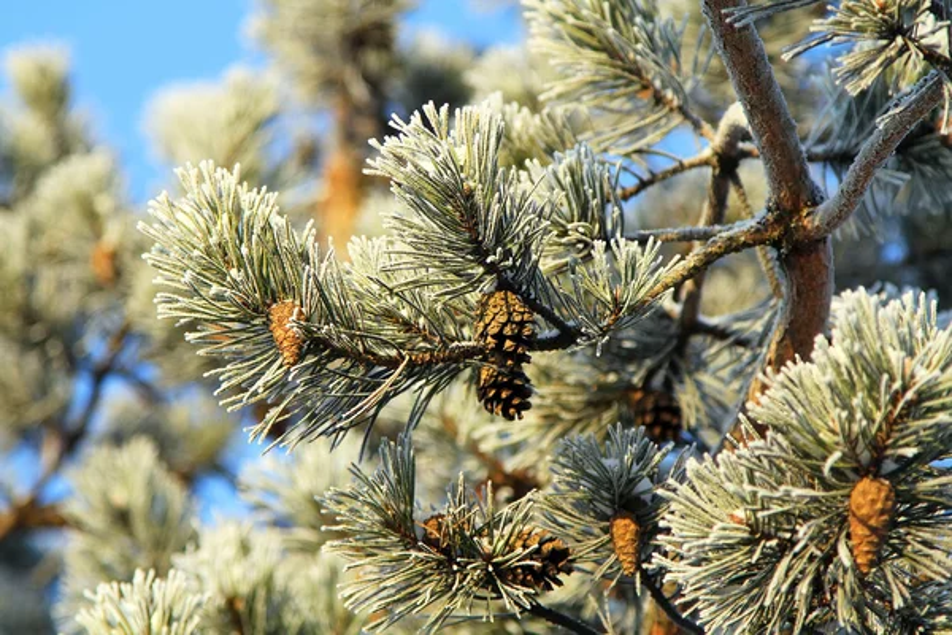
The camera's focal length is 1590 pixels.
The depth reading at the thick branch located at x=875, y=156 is 944 millimeters.
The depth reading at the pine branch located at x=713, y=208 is 1174 millimeters.
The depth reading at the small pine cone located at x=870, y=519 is 836 millimeters.
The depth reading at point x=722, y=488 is 895 millimeters.
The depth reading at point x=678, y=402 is 1280 millimeters.
